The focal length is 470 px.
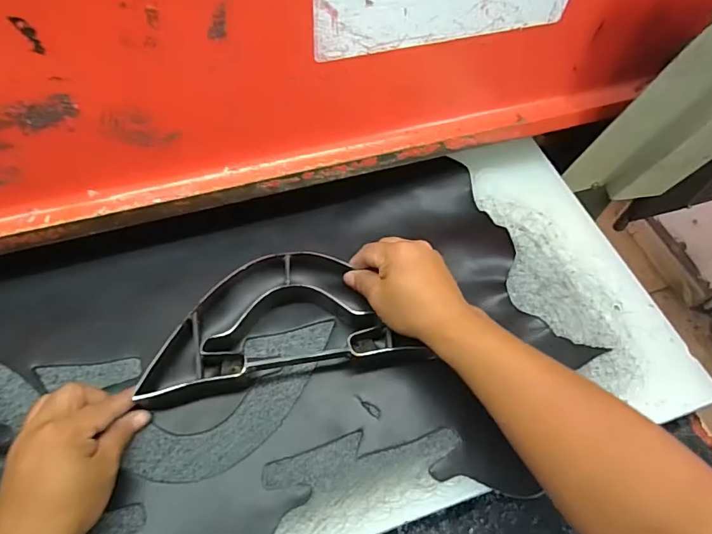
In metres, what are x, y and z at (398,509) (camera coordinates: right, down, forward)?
(0.034, 0.194, 0.374)

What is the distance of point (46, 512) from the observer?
0.986ft

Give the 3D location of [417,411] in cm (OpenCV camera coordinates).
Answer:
(5.5, 13.0, 42.0)

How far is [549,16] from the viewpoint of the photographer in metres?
0.445

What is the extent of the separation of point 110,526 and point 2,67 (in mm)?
338

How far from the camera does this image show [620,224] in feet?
2.671

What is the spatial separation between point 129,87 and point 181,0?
0.260 feet

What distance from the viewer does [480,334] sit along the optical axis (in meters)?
0.361

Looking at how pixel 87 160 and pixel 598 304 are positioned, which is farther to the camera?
pixel 598 304

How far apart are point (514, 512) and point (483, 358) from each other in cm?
16.6

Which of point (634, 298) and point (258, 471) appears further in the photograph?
point (634, 298)

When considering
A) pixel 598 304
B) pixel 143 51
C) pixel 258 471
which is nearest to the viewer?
pixel 143 51

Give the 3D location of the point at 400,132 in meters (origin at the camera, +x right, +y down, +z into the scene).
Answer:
(0.047, -0.142, 0.494)

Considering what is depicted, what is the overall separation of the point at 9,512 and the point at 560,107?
0.614 metres

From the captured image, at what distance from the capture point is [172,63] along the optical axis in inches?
14.27

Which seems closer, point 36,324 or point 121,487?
point 121,487

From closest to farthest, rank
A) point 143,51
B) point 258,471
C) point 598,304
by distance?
1. point 143,51
2. point 258,471
3. point 598,304

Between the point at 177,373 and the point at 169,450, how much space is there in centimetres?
6.2

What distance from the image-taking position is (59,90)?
0.343m

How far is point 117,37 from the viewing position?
0.329m

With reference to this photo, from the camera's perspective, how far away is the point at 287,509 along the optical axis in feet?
1.213

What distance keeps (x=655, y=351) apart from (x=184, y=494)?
45.0 cm

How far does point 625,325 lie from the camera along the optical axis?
1.564ft
